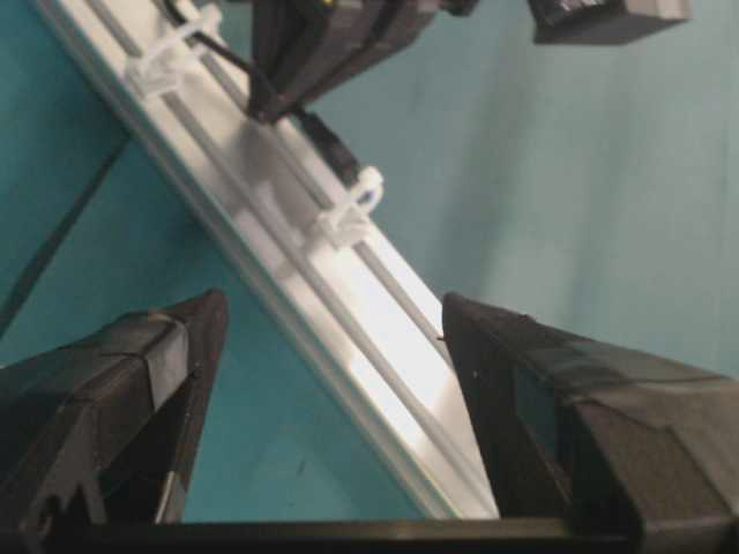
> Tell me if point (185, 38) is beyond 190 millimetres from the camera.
Yep.
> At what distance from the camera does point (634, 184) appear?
In camera coordinates, point (634, 184) has a depth of 455 millimetres.
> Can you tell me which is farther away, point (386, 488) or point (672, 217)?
Of point (386, 488) and point (672, 217), the one with the larger depth is point (672, 217).
